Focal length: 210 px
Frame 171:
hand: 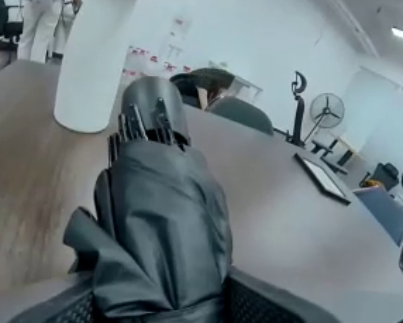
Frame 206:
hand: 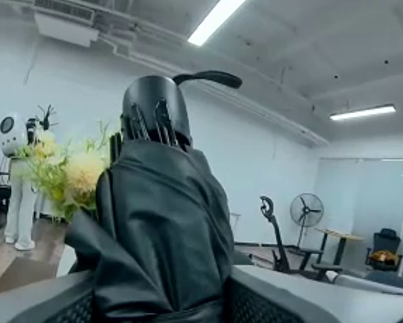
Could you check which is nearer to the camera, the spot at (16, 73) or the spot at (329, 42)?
spot at (16, 73)
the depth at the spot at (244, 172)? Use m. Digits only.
4.120
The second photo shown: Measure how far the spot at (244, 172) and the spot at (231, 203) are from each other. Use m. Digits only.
0.645
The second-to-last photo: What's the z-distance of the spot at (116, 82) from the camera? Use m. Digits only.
0.277
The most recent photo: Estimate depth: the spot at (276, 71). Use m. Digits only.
4.091
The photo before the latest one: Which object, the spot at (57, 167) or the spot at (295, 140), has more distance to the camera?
spot at (295, 140)
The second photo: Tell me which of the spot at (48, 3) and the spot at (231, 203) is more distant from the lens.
spot at (231, 203)
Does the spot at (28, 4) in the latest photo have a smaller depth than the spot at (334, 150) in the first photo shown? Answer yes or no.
Yes.
